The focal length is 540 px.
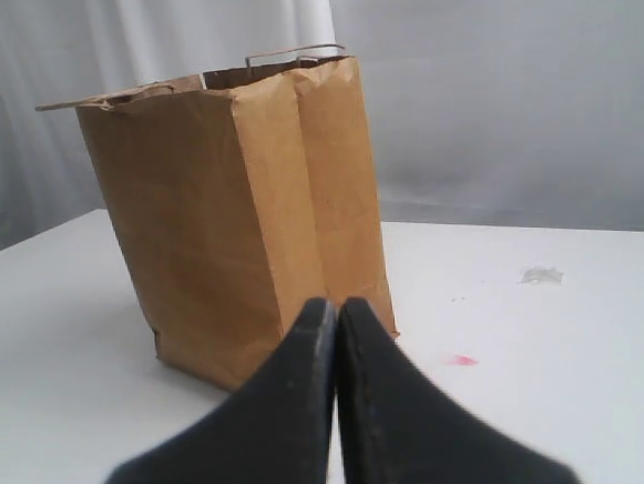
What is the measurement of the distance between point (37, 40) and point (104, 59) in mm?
380

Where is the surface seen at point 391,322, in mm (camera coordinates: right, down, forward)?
(67, 77, 530)

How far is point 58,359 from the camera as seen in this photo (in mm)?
624

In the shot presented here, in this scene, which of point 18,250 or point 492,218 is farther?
point 18,250

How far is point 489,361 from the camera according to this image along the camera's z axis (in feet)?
1.57

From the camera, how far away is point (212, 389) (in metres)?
0.52

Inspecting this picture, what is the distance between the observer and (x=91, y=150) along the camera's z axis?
1.580 ft

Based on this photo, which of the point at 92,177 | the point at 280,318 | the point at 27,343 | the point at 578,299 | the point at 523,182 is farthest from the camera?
the point at 92,177

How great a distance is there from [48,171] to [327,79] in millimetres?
1513

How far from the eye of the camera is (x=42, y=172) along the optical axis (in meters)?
1.70

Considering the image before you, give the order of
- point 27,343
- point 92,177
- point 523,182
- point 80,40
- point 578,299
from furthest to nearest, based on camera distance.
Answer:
point 92,177 > point 80,40 > point 523,182 > point 27,343 > point 578,299

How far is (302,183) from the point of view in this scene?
0.42 metres

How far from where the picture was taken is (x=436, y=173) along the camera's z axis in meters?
0.91

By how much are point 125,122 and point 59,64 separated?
1090 mm

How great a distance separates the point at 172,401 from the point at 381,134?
1.892 ft

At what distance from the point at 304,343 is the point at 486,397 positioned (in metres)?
0.39

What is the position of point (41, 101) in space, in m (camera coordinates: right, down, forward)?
(-0.759, -0.381, 1.485)

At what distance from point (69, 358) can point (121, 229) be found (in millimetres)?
203

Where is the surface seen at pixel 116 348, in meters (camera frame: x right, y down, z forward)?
(-0.227, 0.117, 0.620)

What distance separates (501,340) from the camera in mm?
502

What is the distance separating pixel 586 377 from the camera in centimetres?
43.9

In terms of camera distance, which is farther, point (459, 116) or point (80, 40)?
point (80, 40)

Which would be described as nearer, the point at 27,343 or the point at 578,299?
the point at 578,299
